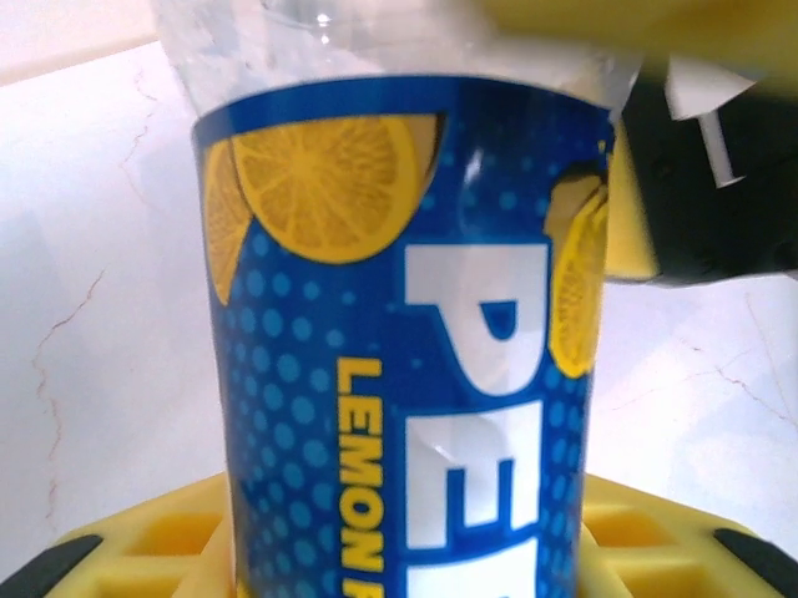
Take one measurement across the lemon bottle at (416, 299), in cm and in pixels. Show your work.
Real size ≈ 4.8 cm
Endpoints: (210, 299), (601, 299)
Size in pixels = 601 - 210 = 391 px
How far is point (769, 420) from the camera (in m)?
0.353
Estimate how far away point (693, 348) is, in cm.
38.5
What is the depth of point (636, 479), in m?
0.296
